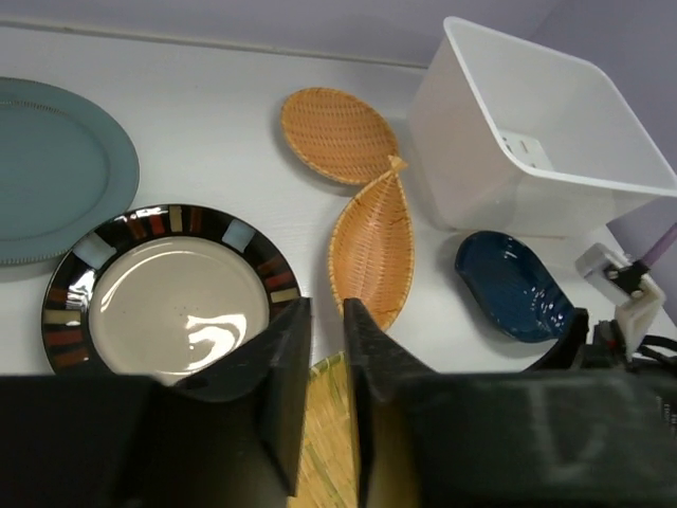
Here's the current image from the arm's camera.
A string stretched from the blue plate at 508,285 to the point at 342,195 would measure 251 mm.
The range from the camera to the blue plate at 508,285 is 549 mm.
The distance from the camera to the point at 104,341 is 346 mm.
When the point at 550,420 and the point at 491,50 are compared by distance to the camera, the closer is the point at 550,420.
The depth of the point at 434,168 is 573 mm.
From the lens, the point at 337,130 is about 586 mm away.
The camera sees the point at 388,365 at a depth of 84 mm.
